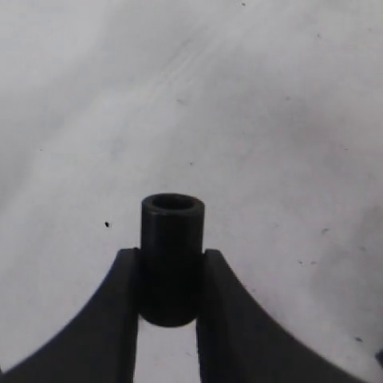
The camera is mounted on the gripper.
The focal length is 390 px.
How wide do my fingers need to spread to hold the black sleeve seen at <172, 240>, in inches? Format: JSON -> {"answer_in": 0.7}
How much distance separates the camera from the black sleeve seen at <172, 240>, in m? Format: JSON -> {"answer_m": 0.105}
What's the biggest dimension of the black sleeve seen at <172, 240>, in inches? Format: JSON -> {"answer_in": 1.5}
